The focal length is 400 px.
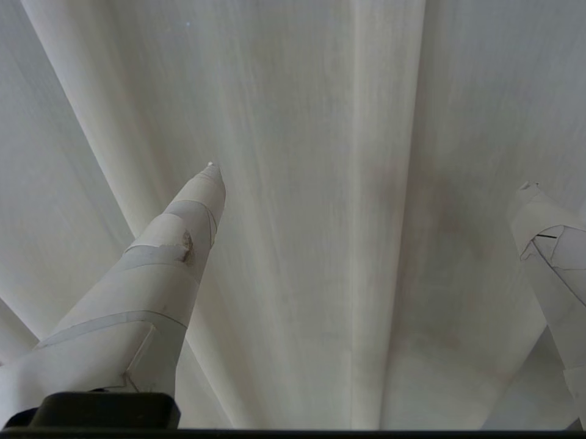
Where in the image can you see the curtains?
[336,256]

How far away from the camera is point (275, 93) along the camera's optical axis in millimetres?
186

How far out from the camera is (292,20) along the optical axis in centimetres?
16.4

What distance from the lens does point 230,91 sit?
7.45 inches

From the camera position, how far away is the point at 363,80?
0.570 feet

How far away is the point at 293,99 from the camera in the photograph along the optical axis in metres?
0.19

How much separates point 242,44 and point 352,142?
6.7 centimetres

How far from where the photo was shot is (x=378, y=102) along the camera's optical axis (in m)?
0.18

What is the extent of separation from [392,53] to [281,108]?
0.186 feet

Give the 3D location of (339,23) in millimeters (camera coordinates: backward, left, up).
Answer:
(-161, -19, 80)

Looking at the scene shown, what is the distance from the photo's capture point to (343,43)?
0.545 ft

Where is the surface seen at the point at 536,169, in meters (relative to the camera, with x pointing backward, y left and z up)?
(-0.190, -0.123, 0.025)

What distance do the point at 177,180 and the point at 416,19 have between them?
146 mm

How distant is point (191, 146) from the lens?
0.696ft

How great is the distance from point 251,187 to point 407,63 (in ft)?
0.34
